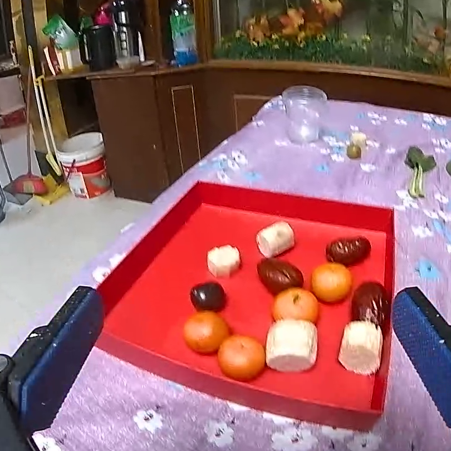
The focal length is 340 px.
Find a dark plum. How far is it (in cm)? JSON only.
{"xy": [207, 296], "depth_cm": 27.3}
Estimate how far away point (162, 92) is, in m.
1.51
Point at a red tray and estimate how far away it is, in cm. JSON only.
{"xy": [161, 238], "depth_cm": 34.6}
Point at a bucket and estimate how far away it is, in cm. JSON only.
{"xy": [83, 165], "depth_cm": 179.1}
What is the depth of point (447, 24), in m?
1.15
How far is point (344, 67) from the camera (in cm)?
131.9
